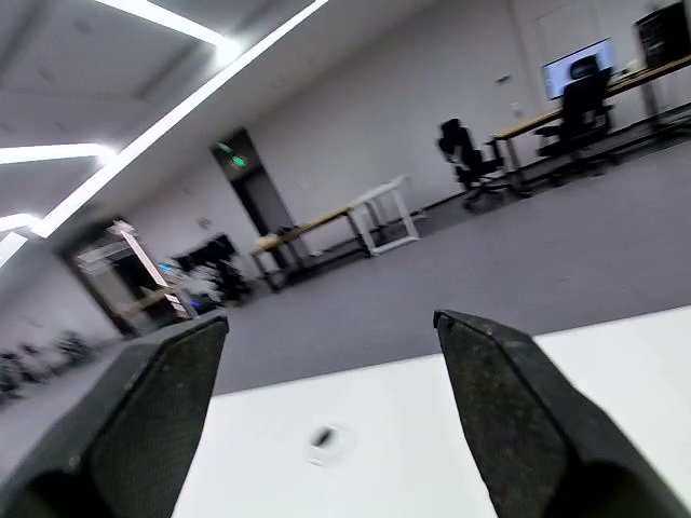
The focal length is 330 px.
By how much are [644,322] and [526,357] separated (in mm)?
349

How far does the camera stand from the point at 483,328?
7.6cm

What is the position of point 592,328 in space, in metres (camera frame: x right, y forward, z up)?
(0.256, 0.333, -0.044)

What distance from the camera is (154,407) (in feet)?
0.209

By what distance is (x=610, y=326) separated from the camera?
0.323 metres

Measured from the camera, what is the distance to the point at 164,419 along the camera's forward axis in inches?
2.63

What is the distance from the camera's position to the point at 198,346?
0.080m

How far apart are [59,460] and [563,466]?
0.077m

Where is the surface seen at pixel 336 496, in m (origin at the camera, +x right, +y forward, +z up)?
(-0.004, 0.311, -0.200)

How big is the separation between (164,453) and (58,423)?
2.0 centimetres

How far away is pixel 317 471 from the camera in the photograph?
0.349 m

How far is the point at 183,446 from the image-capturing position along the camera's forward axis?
0.074 m

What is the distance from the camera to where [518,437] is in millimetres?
62

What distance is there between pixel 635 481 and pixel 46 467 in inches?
3.33

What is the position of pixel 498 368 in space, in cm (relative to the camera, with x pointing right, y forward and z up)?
(3.3, 6.8, -1.7)

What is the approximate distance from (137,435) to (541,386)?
0.073 metres

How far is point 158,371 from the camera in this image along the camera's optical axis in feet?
0.211
